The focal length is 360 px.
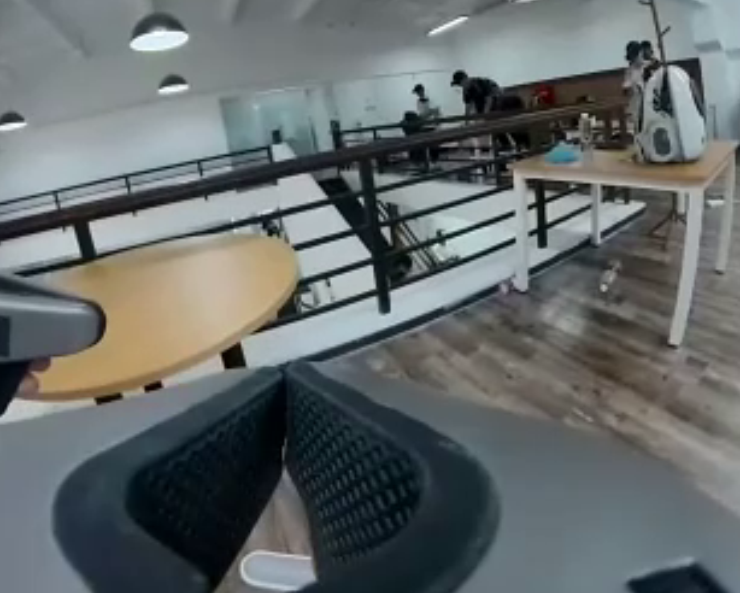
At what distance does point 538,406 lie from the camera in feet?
4.742

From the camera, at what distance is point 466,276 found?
230.1cm

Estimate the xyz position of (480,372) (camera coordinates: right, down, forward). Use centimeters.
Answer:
(48.2, 33.8, 166.8)

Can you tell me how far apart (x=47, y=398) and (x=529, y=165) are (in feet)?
7.212

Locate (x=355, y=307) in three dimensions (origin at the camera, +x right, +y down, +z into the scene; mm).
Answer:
(-79, 63, 2106)

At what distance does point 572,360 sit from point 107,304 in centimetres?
179.0

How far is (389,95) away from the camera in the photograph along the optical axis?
5943 mm

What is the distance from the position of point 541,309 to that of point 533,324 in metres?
0.154

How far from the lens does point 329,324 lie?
198.8cm

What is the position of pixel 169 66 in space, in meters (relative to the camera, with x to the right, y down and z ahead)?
(-3.247, -3.682, 4.551)

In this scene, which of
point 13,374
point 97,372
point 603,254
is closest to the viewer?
point 13,374

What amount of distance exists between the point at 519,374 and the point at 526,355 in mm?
143

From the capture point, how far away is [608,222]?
110.22 inches

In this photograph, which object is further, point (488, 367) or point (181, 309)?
point (488, 367)

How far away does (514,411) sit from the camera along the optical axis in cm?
144.3

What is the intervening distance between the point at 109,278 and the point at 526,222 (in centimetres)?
206.1

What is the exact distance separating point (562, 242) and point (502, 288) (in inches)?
30.63

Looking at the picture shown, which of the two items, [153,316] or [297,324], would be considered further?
[297,324]

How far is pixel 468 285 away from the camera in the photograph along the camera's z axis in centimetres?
222.7

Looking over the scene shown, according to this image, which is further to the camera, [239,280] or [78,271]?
[78,271]

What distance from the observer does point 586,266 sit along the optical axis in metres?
2.377

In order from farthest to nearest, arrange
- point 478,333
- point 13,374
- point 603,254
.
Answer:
point 603,254 → point 478,333 → point 13,374

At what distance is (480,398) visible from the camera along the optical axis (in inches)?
60.23
